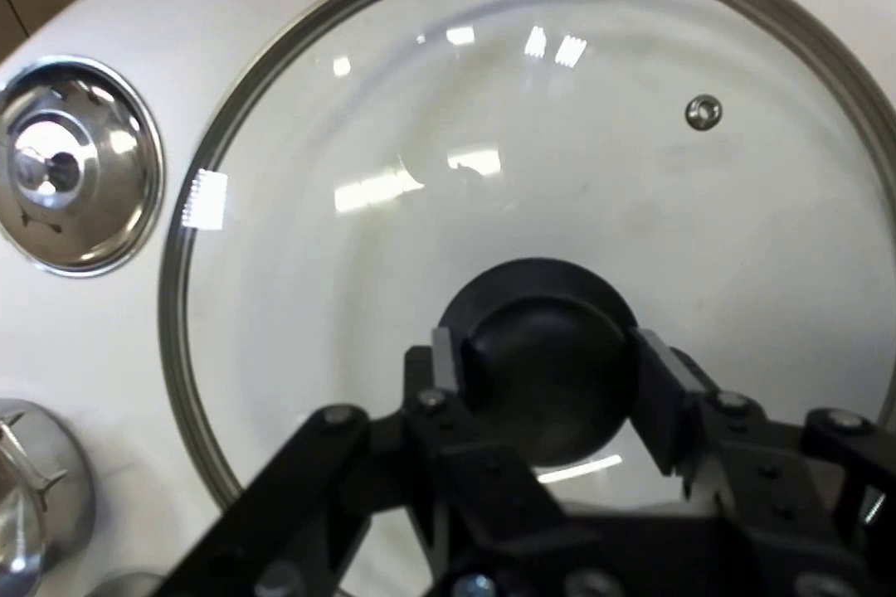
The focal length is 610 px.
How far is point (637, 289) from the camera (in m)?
0.22
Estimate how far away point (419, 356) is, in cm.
15.3
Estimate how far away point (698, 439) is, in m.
0.12
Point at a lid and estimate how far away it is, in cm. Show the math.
Pixel: (70, 148)
Edges: (72, 57), (72, 275)
Span in pixels = 275 - 57 = 218 px
Real span ≈ 9.6 cm
Depth = focal length · real span / span in pixels = 610 · 9.6 / 218 = 26.9 cm
